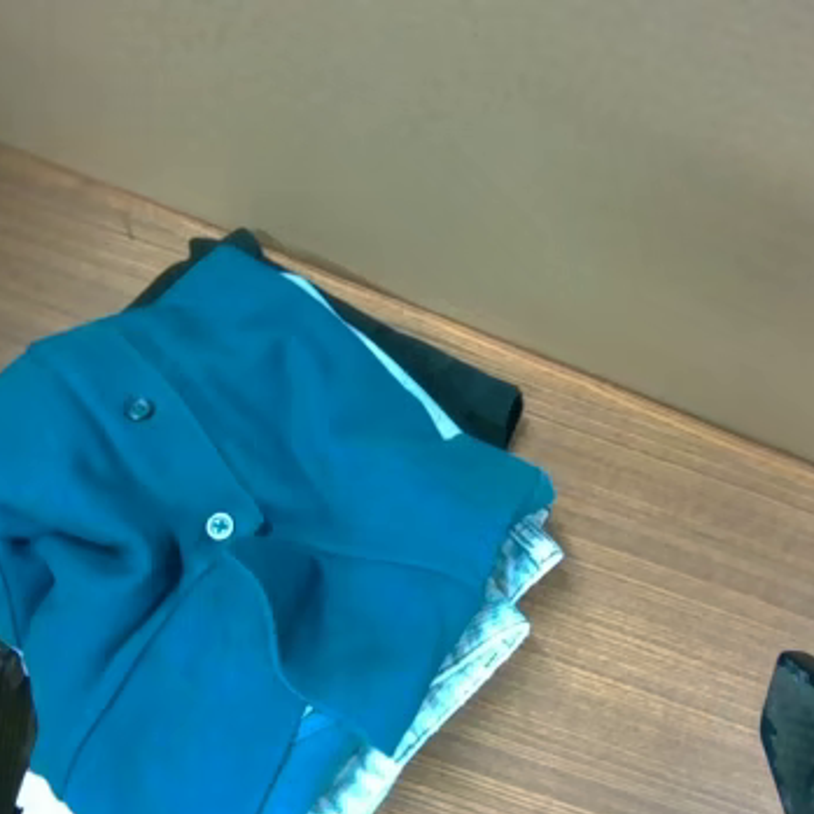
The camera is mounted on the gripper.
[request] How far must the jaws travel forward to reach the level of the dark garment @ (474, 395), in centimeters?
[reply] 34 centimeters along the approach axis.
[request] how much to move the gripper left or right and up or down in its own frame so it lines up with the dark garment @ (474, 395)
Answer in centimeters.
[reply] The in-plane displacement from the gripper axis to the dark garment @ (474, 395) amounts to 4 centimeters right and 11 centimeters down.
